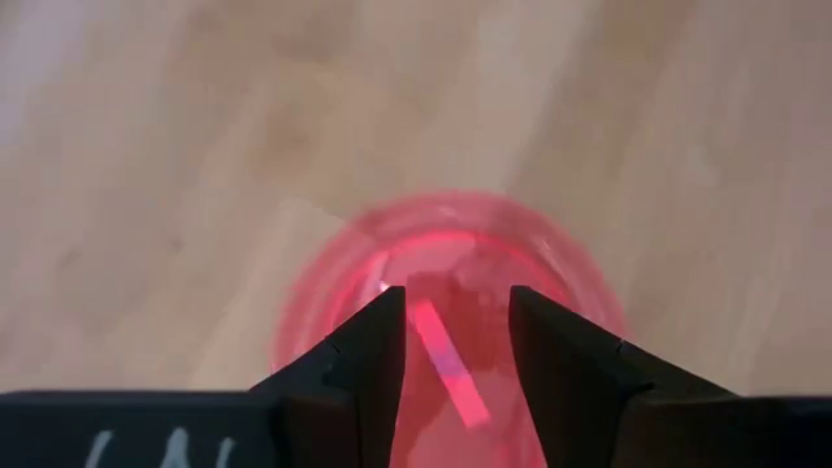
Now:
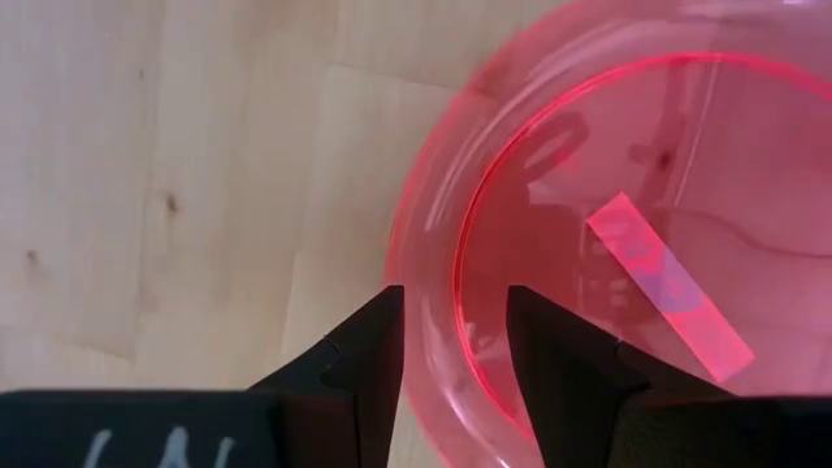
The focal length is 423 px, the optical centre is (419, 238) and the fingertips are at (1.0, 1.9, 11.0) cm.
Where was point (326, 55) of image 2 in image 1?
[293, 189]
